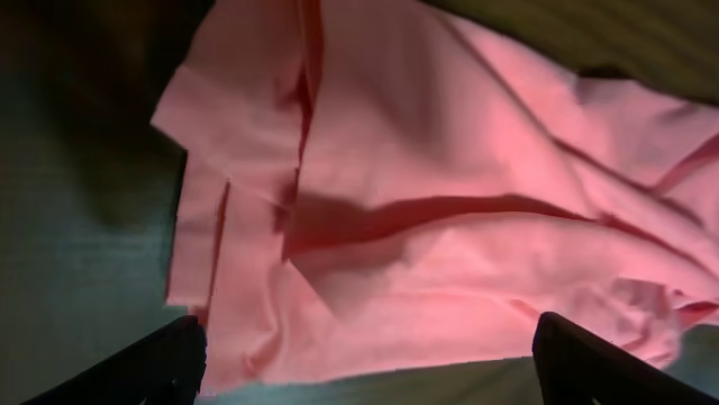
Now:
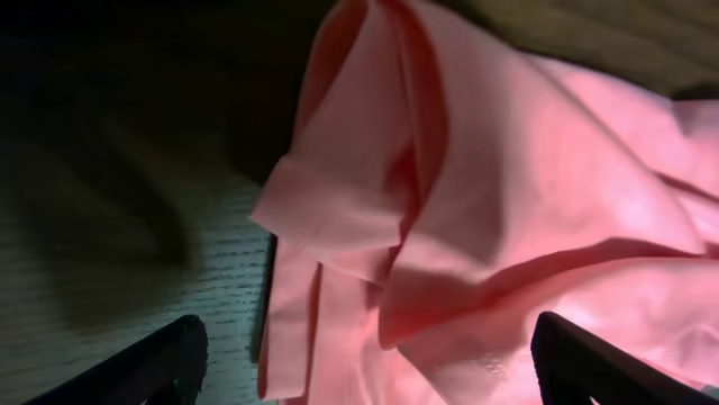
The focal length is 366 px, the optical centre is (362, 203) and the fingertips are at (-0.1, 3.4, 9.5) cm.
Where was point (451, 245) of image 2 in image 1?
[343, 172]
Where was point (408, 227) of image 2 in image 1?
[302, 149]
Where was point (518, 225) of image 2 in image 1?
[408, 163]
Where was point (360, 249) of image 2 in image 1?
[262, 167]
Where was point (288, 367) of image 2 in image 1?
[192, 277]
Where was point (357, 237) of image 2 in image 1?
[256, 154]
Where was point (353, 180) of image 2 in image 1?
[246, 95]
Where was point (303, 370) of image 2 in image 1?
[207, 282]
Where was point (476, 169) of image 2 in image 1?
[357, 97]
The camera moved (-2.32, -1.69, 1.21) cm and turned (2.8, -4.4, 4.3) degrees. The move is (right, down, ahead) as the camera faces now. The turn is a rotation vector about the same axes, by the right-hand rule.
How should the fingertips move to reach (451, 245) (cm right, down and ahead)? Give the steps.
Same point in image 1: (343, 172)
Lens distortion: small
Without the rotation = (343, 172) rotated by (-2.8, 4.4, -4.3) degrees = (370, 190)
Shift in x = 370 - 451 = -81 px
Pixels from centre = 370 - 362 = 8 px
Depth = (focal length * move right - pixels from centre * move ahead) / shift = (366 * (-2.32) - 8 * 1.21) / (-81) = (-849.12 - 9.68) / (-81) = -858.8 / (-81) = 10.6 cm
Right of the camera = (x - centre x) * depth / focal length = (451 - 362) * 10.6 / 366 = 2.6 cm
Down from the camera = (y - centre y) * depth / focal length = (245 - 203) * 10.6 / 366 = 1.2 cm
Offset = (right, down, depth) - fingertips = (2.6, 1.2, 10.6) - (-0.1, 3.4, 9.5) = (2.7, -2.2, 1.1) cm
Between the fingers? no
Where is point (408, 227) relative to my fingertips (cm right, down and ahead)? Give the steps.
Same point in image 1: (302, 149)
Lens distortion: small
Without the rotation = (302, 149) rotated by (-2.8, 4.4, -4.3) degrees = (328, 171)
Shift in x = 328 - 408 = -80 px
Pixels from centre = 328 - 362 = -34 px
Depth = (focal length * move right - pixels from centre * move ahead) / shift = (366 * (-2.32) - (-34) * 1.21) / (-80) = (-849.12 - (-41.14)) / (-80) = -807.98 / (-80) = 10.1 cm
Right of the camera = (x - centre x) * depth / focal length = (408 - 362) * 10.1 / 366 = 1.3 cm
Down from the camera = (y - centre y) * depth / focal length = (227 - 203) * 10.1 / 366 = 0.7 cm
Offset = (right, down, depth) - fingertips = (1.3, 0.7, 10.1) - (-0.1, 3.4, 9.5) = (1.4, -2.7, 0.6) cm
Between the fingers? no
